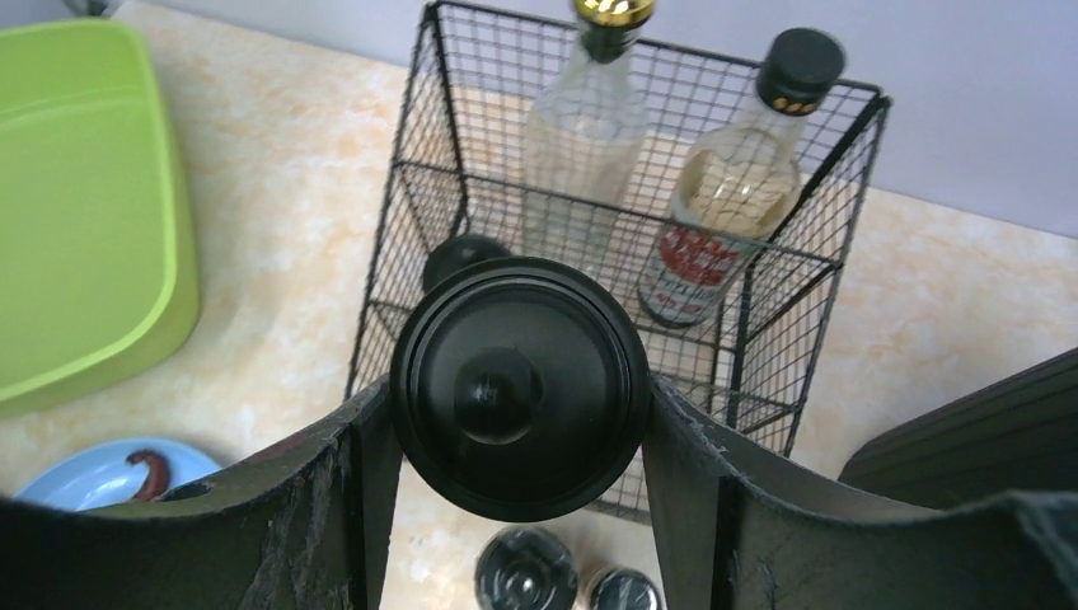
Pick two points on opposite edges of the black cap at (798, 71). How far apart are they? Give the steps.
True size: about 2.9 cm
Opposite edges: (766, 56), (831, 86)
Apparent size = sqrt((831 - 766)^2 + (86 - 56)^2) = 72 px
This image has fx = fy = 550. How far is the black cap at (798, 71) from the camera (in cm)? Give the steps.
Depth = focal length * true size / apparent size = 550 * 2.9 / 72 = 22.2 cm
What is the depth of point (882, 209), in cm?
53.7
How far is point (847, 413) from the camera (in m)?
0.459
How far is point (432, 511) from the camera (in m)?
0.421
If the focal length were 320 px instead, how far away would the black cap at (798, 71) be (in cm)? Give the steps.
Depth = focal length * true size / apparent size = 320 * 2.9 / 72 = 12.9 cm
